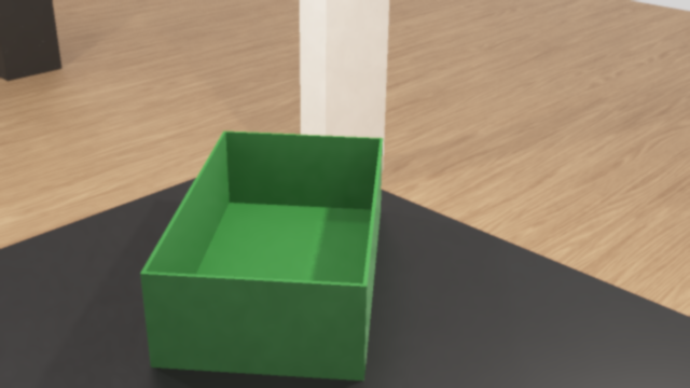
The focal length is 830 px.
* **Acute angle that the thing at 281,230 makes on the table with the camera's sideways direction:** 85°
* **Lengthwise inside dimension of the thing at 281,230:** 13.8 in
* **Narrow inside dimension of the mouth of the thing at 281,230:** 7.9 in
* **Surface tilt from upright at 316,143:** 0°
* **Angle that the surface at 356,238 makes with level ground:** 0°
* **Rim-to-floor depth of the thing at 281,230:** 4.1 in
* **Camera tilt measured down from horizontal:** 26°
